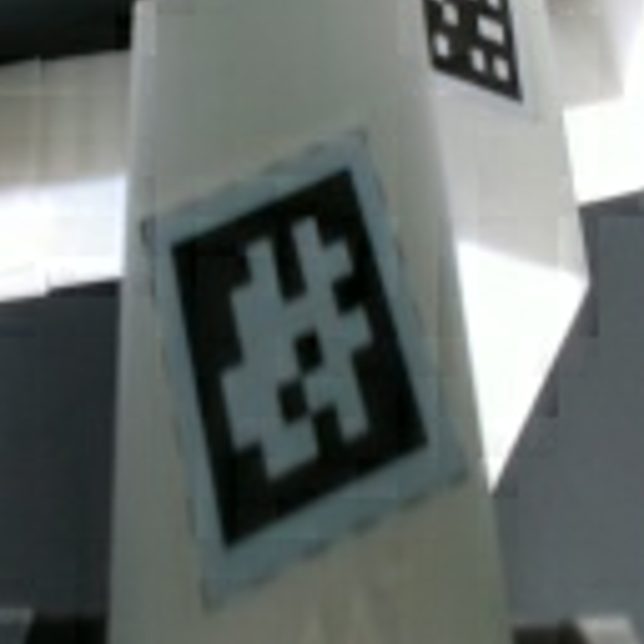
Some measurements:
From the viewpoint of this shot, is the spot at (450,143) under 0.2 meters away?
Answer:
yes
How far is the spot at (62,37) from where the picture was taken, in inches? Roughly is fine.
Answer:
~8 inches
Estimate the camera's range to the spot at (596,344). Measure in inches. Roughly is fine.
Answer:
~12 inches
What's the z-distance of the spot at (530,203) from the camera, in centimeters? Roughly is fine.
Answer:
~14 centimeters
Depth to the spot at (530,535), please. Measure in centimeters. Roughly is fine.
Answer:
~35 centimeters
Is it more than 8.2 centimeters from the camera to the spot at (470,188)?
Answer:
yes
